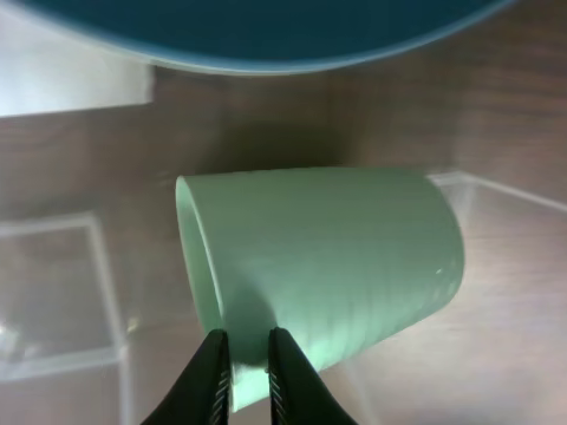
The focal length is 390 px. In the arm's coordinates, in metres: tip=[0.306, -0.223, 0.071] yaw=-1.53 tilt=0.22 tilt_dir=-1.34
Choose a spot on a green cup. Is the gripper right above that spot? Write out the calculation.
Green cup: at (324, 253)
Where the gripper would land: (249, 349)
Offset right in the image ≈ 0.025 m
Offset up in the image ≈ 0.015 m
Image right, in the arm's axes = (cos(yaw), sin(yaw)) = (cos(-1.53), sin(-1.53)) = (0.041, -0.999)
Image up, in the arm's axes = (-sin(yaw), cos(yaw)) = (0.999, 0.041)
Move = offset right * image right + offset up * image up = 0.025 * (0.041, -0.999) + 0.015 * (0.999, 0.041) = (0.016, -0.024) m
Target = tip + move = (0.306, -0.223) + (0.016, -0.024) = (0.322, -0.247) m
Length of the move = sqrt(0.016^2 + (-0.024)^2) = 0.029 m
Lined up (within 0.02 m)? 0.029 >= 0.02, so no
